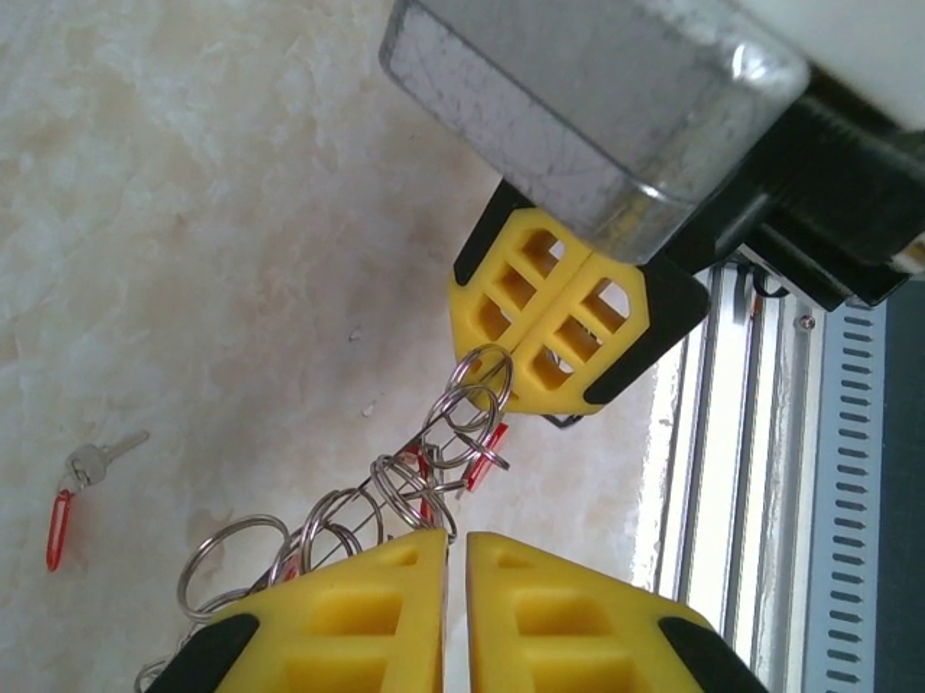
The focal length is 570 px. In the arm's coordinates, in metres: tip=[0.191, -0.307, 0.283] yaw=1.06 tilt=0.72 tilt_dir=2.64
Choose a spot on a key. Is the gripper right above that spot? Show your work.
Key: at (88, 462)
Going straight down, the gripper lands at: (458, 520)
Offset right in the image ≈ -0.239 m
Offset up in the image ≈ 0.034 m
Image right, in the arm's axes = (cos(yaw), sin(yaw)) = (cos(1.06), sin(1.06)) = (0.489, 0.872)
Image up, in the arm's axes = (-sin(yaw), cos(yaw)) = (-0.872, 0.489)
Move = offset right × image right + offset up × image up = -0.239 × (0.489, 0.872) + 0.034 × (-0.872, 0.489) = (-0.147, -0.192) m
Goal = tip + move = (0.191, -0.307) + (-0.147, -0.192) = (0.044, -0.499) m
Distance to move = √((-0.147)² + (-0.192)²) = 0.242 m
Lined up (within 0.02 m)? 0.242 ≥ 0.02, so no
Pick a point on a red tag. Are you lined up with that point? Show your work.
Red tag: at (62, 501)
Going straight down, the gripper lands at: (458, 520)
Offset right in the image ≈ -0.249 m
Offset up in the image ≈ 0.008 m
Image right, in the arm's axes = (cos(yaw), sin(yaw)) = (cos(1.06), sin(1.06)) = (0.489, 0.872)
Image up, in the arm's axes = (-sin(yaw), cos(yaw)) = (-0.872, 0.489)
Move = offset right × image right + offset up × image up = -0.249 × (0.489, 0.872) + 0.008 × (-0.872, 0.489) = (-0.129, -0.213) m
Goal = tip + move = (0.191, -0.307) + (-0.129, -0.213) = (0.062, -0.520) m
Distance to move = √((-0.129)² + (-0.213)²) = 0.249 m
Lined up (within 0.02 m)? 0.249 ≥ 0.02, so no
